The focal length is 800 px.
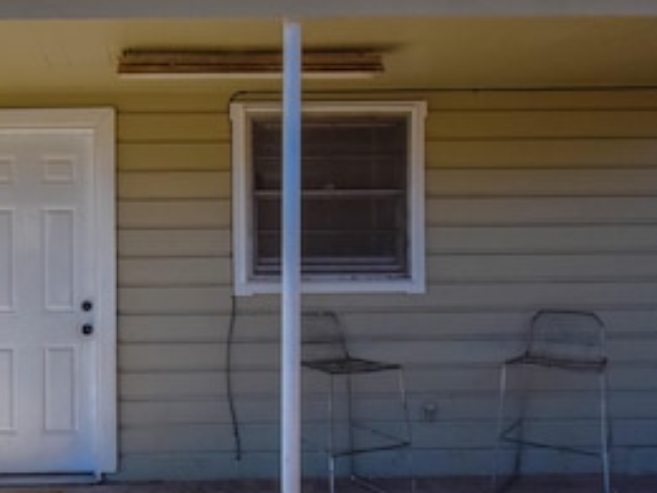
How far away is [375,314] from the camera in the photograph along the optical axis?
4.45 metres

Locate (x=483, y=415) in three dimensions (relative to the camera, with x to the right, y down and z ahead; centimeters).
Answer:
(81, 92, 459)

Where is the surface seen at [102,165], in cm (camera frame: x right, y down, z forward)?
(-120, -43, 411)

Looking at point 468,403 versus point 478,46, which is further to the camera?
point 468,403

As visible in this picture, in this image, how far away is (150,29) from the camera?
9.79ft

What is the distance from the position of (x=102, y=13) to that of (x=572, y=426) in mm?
3460

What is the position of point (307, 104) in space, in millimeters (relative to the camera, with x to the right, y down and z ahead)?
(-133, -744, 4297)

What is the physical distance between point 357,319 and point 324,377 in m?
0.36

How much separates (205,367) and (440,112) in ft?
6.11

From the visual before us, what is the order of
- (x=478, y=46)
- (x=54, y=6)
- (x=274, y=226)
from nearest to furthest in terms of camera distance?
(x=54, y=6)
(x=478, y=46)
(x=274, y=226)

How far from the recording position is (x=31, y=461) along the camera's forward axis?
13.5 feet

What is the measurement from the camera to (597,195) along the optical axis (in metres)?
4.74

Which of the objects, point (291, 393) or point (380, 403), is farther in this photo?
point (380, 403)

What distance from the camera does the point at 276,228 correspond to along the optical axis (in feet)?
14.4

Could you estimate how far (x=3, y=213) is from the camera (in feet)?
13.4

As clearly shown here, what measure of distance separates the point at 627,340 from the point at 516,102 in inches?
56.1

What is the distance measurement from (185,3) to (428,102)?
216 centimetres

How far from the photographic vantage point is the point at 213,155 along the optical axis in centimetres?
425

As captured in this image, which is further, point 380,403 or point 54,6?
point 380,403

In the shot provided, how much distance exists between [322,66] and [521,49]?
0.85 m

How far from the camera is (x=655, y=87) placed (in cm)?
479

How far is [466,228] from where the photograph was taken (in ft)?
15.0

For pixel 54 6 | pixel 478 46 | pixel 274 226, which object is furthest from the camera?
pixel 274 226
